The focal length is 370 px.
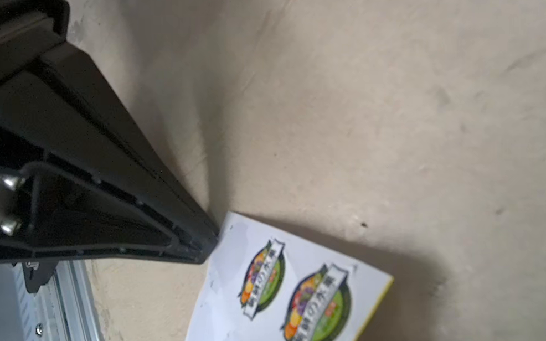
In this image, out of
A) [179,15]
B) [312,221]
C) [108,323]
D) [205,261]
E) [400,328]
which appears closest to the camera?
[400,328]

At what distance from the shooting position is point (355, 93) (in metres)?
0.109

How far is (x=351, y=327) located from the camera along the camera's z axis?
0.086m

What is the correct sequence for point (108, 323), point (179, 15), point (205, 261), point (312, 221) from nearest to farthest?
point (312, 221)
point (205, 261)
point (179, 15)
point (108, 323)

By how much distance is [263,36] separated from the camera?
5.44 inches

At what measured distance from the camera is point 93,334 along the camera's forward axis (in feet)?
0.719

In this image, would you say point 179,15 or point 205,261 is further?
point 179,15

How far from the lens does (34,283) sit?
278 mm

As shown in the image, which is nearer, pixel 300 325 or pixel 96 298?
pixel 300 325

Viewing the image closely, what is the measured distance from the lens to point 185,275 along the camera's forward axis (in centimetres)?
15.7

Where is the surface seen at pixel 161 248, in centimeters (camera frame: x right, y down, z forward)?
(-4.3, 2.9, 14.0)

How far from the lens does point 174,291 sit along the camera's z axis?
6.38 inches

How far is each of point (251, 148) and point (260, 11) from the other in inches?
1.77

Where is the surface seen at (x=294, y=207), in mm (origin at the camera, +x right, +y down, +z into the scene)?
(7, 12, 120)

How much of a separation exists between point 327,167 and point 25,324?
12.62 inches

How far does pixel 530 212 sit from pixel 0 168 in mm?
139

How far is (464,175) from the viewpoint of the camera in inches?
3.48

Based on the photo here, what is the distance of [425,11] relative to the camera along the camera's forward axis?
9.9 cm

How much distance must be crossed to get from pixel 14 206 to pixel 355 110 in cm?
11.6

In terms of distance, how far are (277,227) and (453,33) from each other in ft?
0.226

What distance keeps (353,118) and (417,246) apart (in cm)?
3.7

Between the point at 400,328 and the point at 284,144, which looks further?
the point at 284,144

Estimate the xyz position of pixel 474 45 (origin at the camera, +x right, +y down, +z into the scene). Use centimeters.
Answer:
(4.5, -2.6, 9.1)
